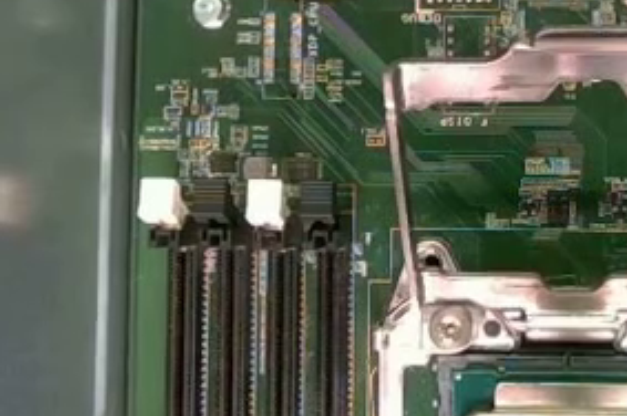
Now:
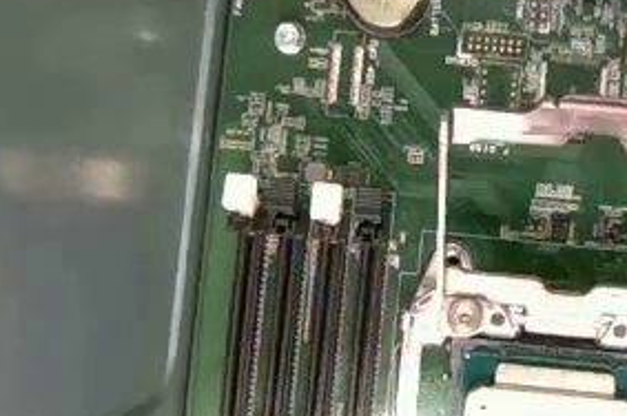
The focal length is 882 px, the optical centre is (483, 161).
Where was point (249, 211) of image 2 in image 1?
[174, 222]
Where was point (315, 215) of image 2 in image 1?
[255, 220]
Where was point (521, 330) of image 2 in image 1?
[522, 339]
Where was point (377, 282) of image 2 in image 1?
[340, 295]
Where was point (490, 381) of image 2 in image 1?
[489, 405]
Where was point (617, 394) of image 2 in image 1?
out of view
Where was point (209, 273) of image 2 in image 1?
[139, 302]
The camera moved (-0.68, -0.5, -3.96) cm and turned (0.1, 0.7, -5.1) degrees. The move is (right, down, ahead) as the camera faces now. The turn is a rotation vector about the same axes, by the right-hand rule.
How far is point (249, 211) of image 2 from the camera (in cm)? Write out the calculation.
Same point in image 1: (174, 222)
Lens distortion: small
Corrected for the turn = (174, 222) rotated by (-0.1, -0.7, 5.1) degrees = (158, 196)
Disparity in x = 158 − 249 = -91 px
Pixels from centre = 158 − 483 = -325 px
Depth = (focal length × move right − pixels from centre × move ahead) / disparity = (882 × (-0.68) − (-325) × (-3.96)) / (-91) = (-599.76 − 1287) / (-91) = -1886.76 / (-91) = 20.7 cm
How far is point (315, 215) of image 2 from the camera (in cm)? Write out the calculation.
Same point in image 1: (255, 220)
Lens distortion: small
Corrected for the turn = (255, 220) rotated by (-0.1, -0.7, 5.1) degrees = (239, 201)
Disparity in x = 239 − 315 = -76 px
Pixels from centre = 239 − 483 = -244 px
Depth = (focal length × move right − pixels from centre × move ahead) / disparity = (882 × (-0.68) − (-244) × (-3.96)) / (-76) = (-599.76 − 966.24) / (-76) = -1566 / (-76) = 20.6 cm
